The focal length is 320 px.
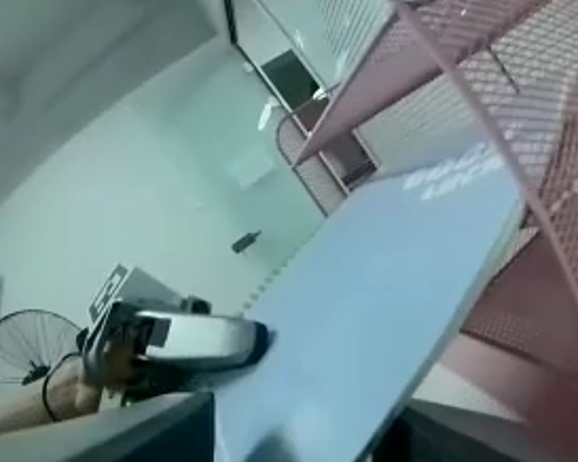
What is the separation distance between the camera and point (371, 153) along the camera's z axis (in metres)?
1.418

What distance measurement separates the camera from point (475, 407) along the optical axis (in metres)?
0.208

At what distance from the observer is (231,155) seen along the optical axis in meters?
2.267

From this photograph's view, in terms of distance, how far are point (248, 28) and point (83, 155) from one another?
160.6 centimetres

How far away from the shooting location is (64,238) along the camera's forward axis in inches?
88.89

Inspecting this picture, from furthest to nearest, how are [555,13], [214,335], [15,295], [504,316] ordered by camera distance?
[15,295] > [555,13] > [504,316] > [214,335]

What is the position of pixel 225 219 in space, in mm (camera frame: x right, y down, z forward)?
(-457, -85, 2273)

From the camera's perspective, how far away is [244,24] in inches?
82.15

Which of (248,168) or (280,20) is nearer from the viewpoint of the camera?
(280,20)

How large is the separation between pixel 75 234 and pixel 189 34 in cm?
182.4

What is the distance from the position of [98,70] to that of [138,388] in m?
2.933

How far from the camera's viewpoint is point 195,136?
226.8 cm

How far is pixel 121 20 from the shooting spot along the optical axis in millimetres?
2296

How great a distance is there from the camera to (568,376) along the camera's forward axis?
0.167 metres

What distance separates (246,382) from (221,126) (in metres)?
2.331

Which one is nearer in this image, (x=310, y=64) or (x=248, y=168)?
(x=310, y=64)

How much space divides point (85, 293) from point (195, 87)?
181.6cm

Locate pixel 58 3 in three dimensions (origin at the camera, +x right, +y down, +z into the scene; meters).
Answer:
(-1.857, -1.856, 1.948)

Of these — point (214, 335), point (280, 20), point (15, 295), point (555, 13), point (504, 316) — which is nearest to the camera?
point (214, 335)

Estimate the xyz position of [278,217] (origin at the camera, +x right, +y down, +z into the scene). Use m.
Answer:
(-0.076, -0.099, 2.277)

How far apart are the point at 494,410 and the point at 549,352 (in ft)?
0.204

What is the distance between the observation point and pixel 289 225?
7.482 ft

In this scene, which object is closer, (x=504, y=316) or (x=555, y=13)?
(x=504, y=316)
